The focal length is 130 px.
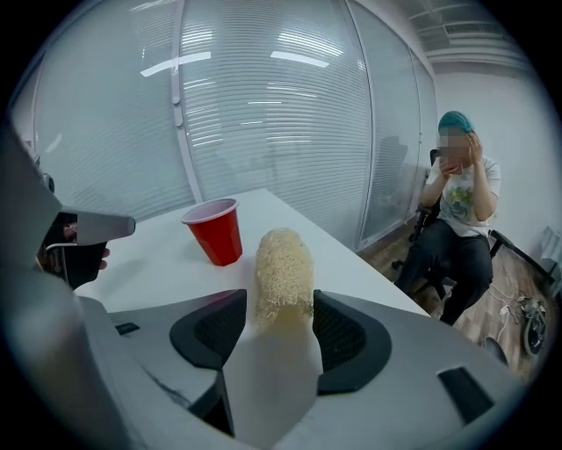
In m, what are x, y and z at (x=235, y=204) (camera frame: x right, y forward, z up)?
(-0.055, 0.154, 0.024)

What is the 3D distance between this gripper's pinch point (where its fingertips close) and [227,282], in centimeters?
7.8

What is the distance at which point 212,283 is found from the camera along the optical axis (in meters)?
0.151

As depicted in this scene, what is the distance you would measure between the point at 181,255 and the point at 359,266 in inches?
11.34

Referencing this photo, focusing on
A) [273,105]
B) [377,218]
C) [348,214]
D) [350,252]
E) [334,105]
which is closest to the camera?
[350,252]

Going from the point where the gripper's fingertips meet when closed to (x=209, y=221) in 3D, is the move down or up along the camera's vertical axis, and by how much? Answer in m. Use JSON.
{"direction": "up", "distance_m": 0.055}

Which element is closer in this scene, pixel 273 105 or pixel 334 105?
pixel 273 105

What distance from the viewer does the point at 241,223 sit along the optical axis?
11.28 inches

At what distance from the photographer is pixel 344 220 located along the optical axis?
0.905 metres

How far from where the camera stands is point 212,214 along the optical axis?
17.1 centimetres

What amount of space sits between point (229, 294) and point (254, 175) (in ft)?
1.785

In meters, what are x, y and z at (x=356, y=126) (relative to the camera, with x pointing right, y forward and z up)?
(0.450, 0.619, 0.583)

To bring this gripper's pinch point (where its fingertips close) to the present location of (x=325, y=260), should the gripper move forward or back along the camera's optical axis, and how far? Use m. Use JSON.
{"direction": "forward", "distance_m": 0.061}

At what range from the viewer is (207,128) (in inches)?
16.01

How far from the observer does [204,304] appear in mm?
69

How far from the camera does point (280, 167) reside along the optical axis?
22.99 inches

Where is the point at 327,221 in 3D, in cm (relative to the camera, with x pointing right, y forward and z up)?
(30.8, 84.7, 1.3)

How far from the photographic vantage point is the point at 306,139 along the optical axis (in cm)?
56.5

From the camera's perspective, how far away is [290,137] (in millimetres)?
538

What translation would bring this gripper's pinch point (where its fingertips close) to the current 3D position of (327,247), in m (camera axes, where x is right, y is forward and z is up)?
(0.076, 0.083, 0.018)

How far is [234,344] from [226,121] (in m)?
0.628

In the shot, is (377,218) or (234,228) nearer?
(234,228)

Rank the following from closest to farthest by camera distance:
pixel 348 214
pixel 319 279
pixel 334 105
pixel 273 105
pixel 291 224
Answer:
pixel 319 279 < pixel 291 224 < pixel 273 105 < pixel 334 105 < pixel 348 214

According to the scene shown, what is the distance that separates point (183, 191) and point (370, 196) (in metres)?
1.154

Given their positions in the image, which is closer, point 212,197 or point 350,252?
point 350,252

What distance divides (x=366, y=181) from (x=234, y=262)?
995 mm

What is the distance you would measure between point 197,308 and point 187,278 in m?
0.130
